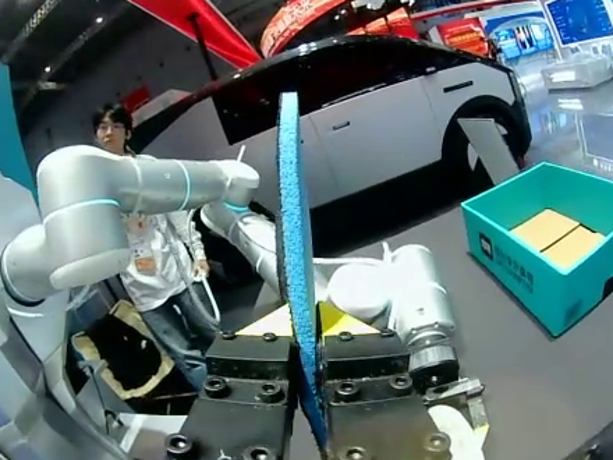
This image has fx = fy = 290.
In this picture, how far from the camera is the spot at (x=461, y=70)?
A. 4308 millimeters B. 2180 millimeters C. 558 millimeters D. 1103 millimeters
B
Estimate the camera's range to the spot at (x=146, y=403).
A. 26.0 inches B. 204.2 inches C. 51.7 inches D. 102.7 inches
C
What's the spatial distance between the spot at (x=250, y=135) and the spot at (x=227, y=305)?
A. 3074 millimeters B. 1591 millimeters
B
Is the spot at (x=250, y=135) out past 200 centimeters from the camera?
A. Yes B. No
A
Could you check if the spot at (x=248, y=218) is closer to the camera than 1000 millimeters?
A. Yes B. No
A
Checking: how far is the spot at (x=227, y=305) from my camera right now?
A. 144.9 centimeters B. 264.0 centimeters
B
